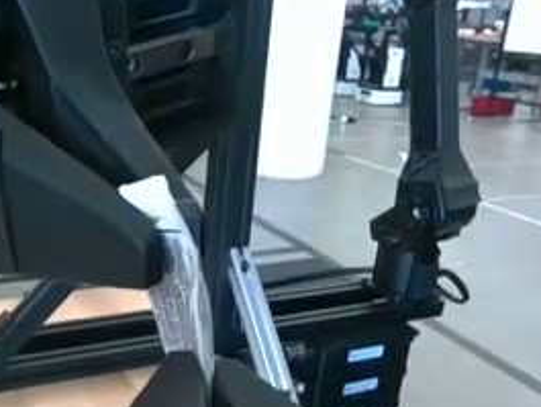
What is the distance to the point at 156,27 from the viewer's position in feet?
0.67

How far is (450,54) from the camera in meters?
0.71

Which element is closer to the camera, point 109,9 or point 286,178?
point 109,9

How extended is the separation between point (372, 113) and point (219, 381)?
17.393ft

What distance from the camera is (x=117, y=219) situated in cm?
11.4

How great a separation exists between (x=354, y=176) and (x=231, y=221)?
3885 mm

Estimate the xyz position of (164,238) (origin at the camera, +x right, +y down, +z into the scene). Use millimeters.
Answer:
(-19, 6, 117)

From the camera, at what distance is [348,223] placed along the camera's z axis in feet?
11.75

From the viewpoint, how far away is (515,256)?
11.717ft

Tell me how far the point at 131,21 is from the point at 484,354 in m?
2.50

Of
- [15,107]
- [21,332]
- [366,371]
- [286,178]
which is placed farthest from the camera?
[286,178]

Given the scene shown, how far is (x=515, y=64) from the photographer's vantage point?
542.6 cm

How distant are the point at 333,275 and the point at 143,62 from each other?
0.61 meters

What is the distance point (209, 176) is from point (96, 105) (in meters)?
0.44

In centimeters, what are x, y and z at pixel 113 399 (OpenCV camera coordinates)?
(-13.0, 16.2, 52.4)

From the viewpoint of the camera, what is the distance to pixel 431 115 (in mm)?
712

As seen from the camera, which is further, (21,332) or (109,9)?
(21,332)

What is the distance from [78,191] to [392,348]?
2.131 ft

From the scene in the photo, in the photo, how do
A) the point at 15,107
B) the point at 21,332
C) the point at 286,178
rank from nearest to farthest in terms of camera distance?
the point at 15,107, the point at 21,332, the point at 286,178

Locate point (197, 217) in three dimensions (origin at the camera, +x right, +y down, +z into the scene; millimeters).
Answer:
(-14, 3, 123)

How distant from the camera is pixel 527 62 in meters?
5.44

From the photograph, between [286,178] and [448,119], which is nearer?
[448,119]

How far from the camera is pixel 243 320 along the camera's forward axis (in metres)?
0.58
